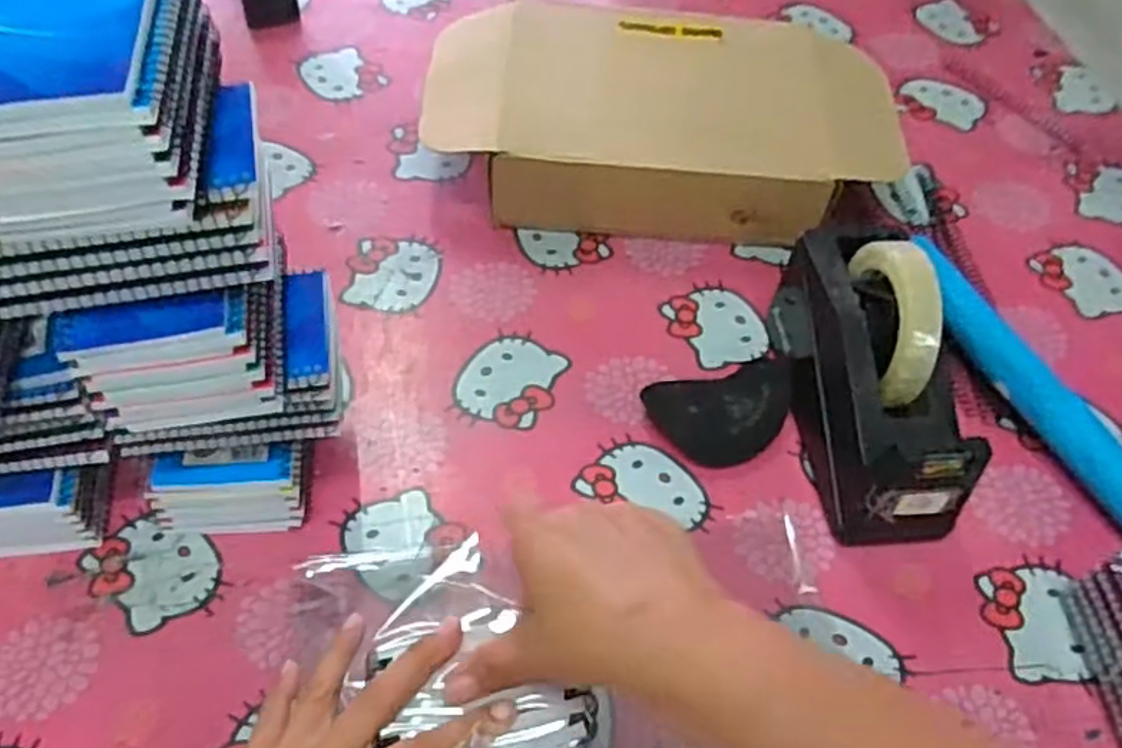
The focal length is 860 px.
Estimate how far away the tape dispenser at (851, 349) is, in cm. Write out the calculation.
Edge pixels: (810, 231), (932, 541)
Actual size ≈ 21.9 cm
Apparent size = √((932 - 810)² + (541 - 231)²) = 333 px
Depth = focal length × actual size / apparent size = 860 × 21.9 / 333 = 56.6 cm
